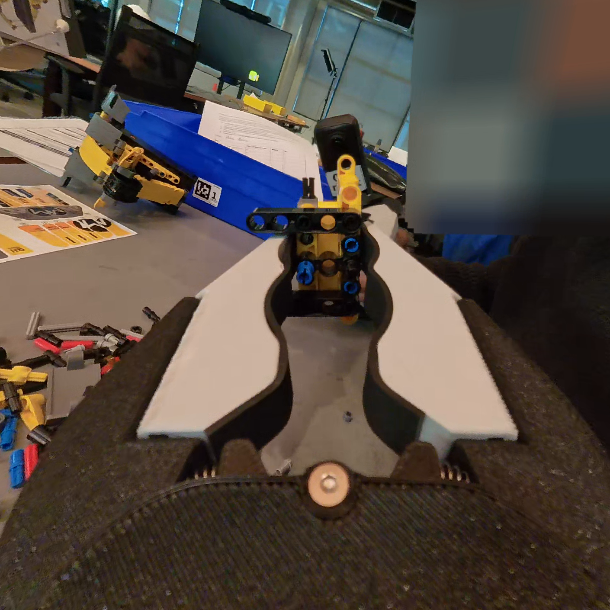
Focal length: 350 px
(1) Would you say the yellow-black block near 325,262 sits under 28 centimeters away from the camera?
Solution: yes
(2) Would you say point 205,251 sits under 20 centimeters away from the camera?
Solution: no
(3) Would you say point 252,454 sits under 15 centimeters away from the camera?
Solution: yes
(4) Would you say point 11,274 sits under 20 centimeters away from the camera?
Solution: no
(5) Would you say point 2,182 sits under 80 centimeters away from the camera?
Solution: yes
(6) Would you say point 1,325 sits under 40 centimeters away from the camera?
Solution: yes
